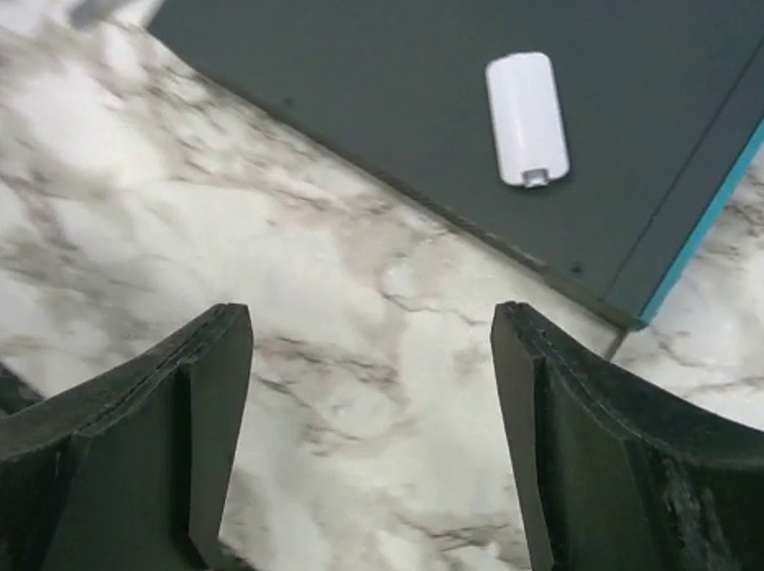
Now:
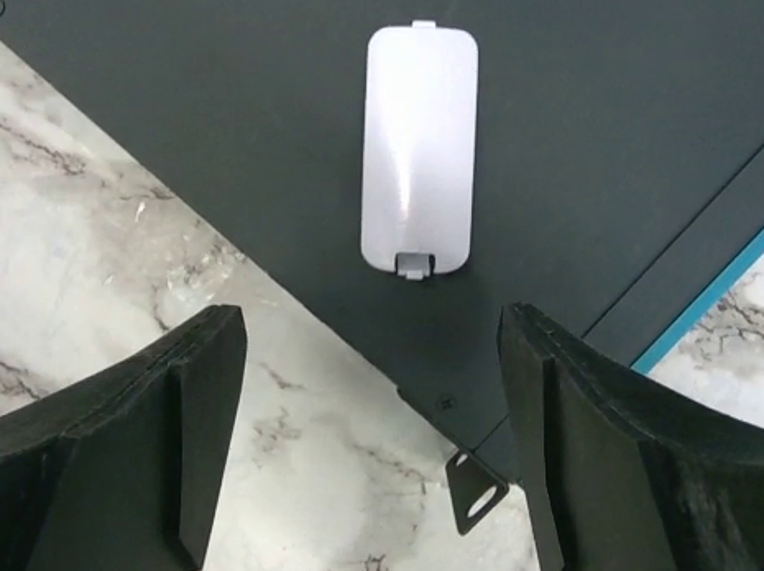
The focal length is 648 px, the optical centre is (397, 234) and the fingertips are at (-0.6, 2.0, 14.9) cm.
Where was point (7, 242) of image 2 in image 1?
[286, 259]
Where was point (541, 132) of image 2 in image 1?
[598, 94]
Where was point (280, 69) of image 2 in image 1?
[439, 95]
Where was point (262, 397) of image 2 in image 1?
[456, 334]
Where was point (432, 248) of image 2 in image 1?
[544, 165]
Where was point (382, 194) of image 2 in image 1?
[507, 143]
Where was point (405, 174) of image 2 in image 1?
[518, 129]
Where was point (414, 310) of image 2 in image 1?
[543, 210]
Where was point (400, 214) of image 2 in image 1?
[520, 150]
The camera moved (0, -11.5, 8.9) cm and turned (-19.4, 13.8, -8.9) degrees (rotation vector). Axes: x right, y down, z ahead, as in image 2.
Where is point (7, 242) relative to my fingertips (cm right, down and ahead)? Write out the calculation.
Match in image 1: (286, 259)
Lens distortion: small
Without the rotation = (286, 259) rotated by (19.4, -13.8, 8.9) degrees = (119, -7)
Disparity in y = -7 - 242 = -249 px
Pixels from centre = -7 - 234 = -241 px
Depth = (focal length * move down - pixels from centre * move ahead) / disparity = (648 * (-11.5) - (-241) * 8.9) / (-249) = (-7452 - (-2144.9)) / (-249) = -5307.1 / (-249) = 21.3 cm
Right of the camera: about -13.0 cm
Down from the camera: about 0.2 cm
From the fingertips = (right, down, depth) - fingertips = (-13.0, 0.2, 21.3) - (-0.6, 2.0, 14.9) = (-12.4, -1.8, 6.4) cm
Between the fingers? no
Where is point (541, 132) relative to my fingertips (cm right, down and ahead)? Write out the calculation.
Match in image 1: (598, 94)
Lens distortion: small
Without the rotation = (598, 94) rotated by (19.4, -13.8, 8.9) degrees = (489, -124)
Disparity in y = -124 - 132 = -256 px
Pixels from centre = -124 - 234 = -358 px
Depth = (focal length * move down - pixels from centre * move ahead) / disparity = (648 * (-11.5) - (-358) * 8.9) / (-256) = (-7452 - (-3186.2)) / (-256) = -4265.8 / (-256) = 16.7 cm
Right of the camera = (x - centre x) * depth / focal length = (541 - 397) * 16.7 / 648 = 3.7 cm
Down from the camera = (y - centre y) * depth / focal length = (132 - 234) * 16.7 / 648 = -2.6 cm
From the fingertips = (right, down, depth) - fingertips = (3.7, -2.6, 16.7) - (-0.6, 2.0, 14.9) = (4.3, -4.6, 1.8) cm
Between the fingers? no
